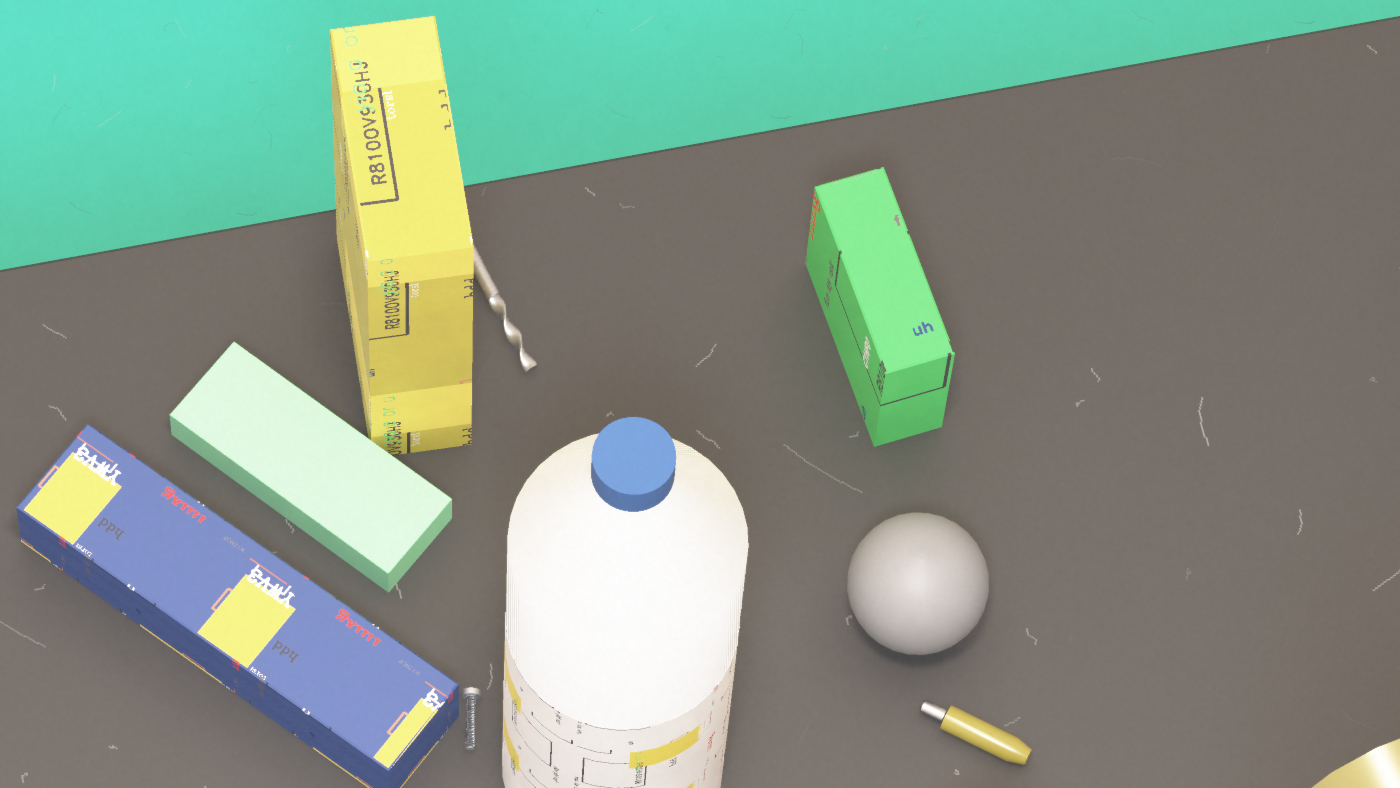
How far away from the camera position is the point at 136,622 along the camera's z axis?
259.5 cm

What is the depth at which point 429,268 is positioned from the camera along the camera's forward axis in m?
2.471

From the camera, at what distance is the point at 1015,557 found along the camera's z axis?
2.622 metres

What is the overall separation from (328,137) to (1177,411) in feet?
2.916

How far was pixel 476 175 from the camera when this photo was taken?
343.0cm

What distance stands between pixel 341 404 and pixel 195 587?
11.7 cm

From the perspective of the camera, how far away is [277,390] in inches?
103.03

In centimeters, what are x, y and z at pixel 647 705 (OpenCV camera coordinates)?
(-1.9, 11.5, 240.1)

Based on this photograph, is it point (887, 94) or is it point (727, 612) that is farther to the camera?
point (887, 94)

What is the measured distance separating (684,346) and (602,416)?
46 mm

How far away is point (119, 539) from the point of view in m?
2.571

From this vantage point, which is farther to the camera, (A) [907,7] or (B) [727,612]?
(A) [907,7]

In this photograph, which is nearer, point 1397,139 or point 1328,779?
point 1328,779

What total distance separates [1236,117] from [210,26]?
2.952 ft

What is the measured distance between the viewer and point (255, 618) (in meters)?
2.559

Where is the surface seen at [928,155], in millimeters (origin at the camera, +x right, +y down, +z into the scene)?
(95, -99, 2694)

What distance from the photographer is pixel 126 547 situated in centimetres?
256.9

